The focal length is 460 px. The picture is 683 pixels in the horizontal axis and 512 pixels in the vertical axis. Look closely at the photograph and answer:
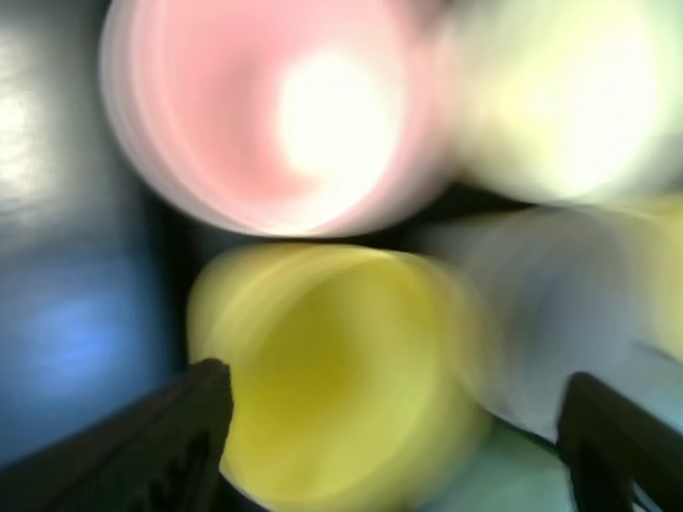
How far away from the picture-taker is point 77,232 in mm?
181

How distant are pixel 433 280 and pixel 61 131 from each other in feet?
0.477

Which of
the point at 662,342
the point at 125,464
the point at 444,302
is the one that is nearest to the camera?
the point at 125,464

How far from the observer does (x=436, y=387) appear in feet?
0.413

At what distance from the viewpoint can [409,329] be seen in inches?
4.93

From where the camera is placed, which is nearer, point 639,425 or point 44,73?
point 639,425

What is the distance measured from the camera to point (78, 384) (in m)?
0.191

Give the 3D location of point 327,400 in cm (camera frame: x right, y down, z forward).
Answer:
(-0.4, 4.1, 13.0)

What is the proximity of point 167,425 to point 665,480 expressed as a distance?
7.3 cm

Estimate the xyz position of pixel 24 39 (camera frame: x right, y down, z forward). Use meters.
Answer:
(-0.108, -0.074, 0.165)

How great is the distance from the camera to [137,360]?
193mm

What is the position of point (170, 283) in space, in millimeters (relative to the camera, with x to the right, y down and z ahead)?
(-67, 11, 186)

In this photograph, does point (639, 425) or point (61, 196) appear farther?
point (61, 196)

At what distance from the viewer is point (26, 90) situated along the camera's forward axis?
0.548 ft

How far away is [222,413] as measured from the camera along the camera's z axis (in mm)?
98

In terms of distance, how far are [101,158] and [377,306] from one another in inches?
4.88

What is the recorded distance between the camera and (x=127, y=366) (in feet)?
0.633

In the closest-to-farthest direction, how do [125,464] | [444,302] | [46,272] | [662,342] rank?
[125,464] → [444,302] → [662,342] → [46,272]

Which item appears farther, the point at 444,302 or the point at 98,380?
the point at 98,380

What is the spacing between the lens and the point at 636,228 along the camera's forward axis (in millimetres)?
149

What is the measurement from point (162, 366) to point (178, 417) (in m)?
0.123

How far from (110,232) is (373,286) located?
117 millimetres

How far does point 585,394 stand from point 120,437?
0.253 feet
